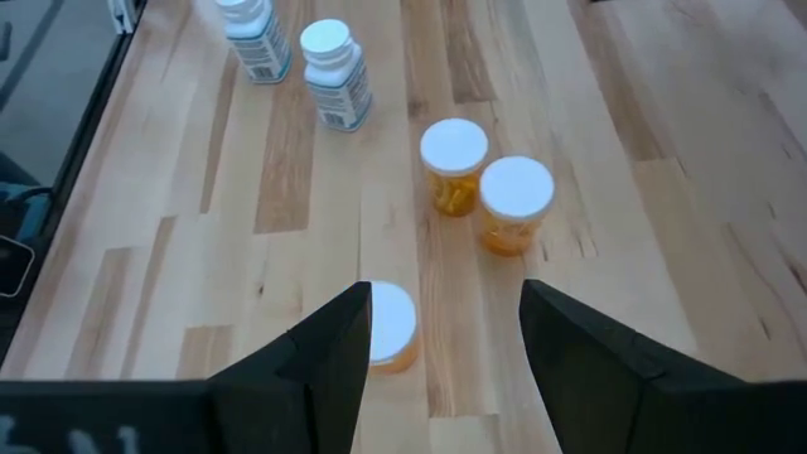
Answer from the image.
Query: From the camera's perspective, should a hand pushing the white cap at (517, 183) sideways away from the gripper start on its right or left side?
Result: Left.
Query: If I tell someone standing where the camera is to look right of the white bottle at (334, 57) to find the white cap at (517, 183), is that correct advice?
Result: Yes.
